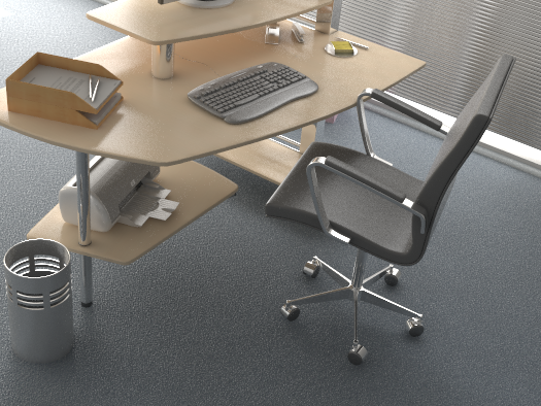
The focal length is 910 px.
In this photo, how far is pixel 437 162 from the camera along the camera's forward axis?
111 inches

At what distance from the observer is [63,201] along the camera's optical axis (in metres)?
3.22

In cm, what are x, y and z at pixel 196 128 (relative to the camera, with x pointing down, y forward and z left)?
(-25, 302, 24)

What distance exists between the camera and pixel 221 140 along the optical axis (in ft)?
9.75

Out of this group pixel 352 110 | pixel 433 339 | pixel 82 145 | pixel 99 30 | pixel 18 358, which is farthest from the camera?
pixel 99 30

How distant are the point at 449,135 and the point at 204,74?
94cm

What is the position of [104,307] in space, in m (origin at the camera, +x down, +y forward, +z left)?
(0.38, 3.35, 0.61)

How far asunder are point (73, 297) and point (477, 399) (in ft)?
4.91

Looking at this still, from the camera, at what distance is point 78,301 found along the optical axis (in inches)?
132

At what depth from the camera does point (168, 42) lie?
126 inches

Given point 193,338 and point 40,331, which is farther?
point 193,338

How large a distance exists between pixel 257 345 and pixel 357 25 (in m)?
2.15

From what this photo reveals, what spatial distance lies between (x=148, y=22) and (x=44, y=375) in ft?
4.23

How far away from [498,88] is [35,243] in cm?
157

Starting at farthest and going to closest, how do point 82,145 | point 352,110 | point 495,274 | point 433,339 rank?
point 352,110
point 495,274
point 433,339
point 82,145

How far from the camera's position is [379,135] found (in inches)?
181

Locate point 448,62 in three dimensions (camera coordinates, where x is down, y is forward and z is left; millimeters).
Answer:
(-701, 4545, -889)

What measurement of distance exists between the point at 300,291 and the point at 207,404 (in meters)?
0.70

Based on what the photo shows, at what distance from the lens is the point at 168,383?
3.06 m

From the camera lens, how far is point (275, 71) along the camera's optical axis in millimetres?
3366

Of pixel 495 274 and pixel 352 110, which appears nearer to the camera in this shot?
pixel 495 274

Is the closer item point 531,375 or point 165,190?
point 531,375

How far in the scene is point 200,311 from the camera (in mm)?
3374
